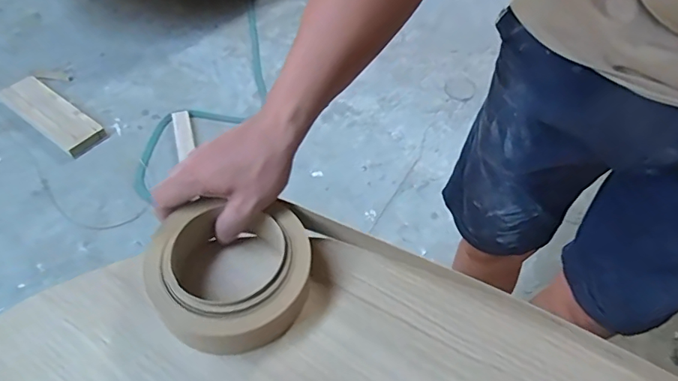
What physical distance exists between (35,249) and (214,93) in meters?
0.713

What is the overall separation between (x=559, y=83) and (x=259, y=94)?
4.116 ft

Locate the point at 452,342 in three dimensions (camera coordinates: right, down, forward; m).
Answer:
(0.100, 0.134, 0.419)

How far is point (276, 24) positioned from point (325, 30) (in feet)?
5.091

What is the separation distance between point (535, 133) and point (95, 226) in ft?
3.765

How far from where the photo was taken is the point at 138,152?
145.1 cm

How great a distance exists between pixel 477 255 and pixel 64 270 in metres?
1.010

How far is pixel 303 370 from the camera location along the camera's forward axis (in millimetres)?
398

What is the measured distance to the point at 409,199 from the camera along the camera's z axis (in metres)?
1.373

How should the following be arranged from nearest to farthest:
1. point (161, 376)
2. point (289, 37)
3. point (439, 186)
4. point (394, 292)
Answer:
point (161, 376), point (394, 292), point (439, 186), point (289, 37)

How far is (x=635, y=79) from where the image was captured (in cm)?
42.8

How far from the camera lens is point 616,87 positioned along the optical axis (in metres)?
0.448

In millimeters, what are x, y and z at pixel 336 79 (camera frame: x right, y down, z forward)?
(-2, -94, 399)

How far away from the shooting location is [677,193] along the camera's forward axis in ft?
1.629

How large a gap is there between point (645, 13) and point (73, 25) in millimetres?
1928

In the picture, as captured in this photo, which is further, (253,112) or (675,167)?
(253,112)

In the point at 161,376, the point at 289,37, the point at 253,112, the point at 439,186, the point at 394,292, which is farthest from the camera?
the point at 289,37

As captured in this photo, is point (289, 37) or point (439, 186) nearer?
point (439, 186)

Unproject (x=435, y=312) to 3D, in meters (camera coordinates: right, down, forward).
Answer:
(0.088, 0.112, 0.435)

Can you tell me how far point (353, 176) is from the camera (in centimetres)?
141.5

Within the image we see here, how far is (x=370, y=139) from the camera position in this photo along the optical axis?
59.43 inches

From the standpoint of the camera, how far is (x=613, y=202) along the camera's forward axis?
1.943 ft

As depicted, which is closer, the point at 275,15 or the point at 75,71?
the point at 75,71
